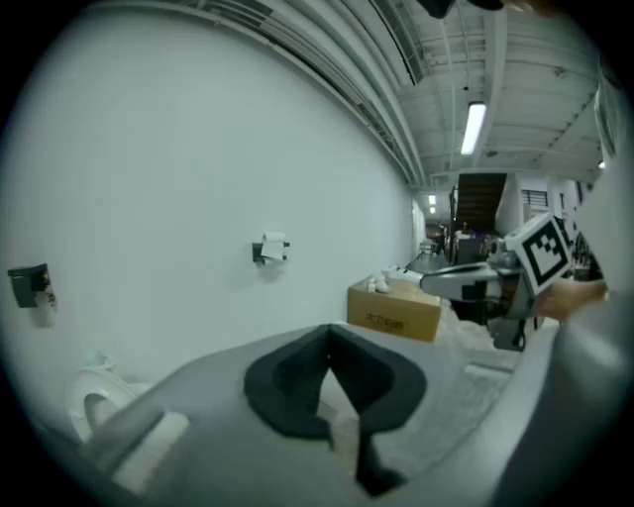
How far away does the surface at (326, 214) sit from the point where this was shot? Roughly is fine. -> 1.1 m.
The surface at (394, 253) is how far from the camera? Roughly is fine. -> 2.5 m.
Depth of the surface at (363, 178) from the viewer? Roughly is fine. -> 1.5 m.
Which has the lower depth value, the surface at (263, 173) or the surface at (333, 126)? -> The surface at (263, 173).
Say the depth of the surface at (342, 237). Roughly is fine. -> 1.3 m.
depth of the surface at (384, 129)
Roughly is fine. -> 1.5 m.
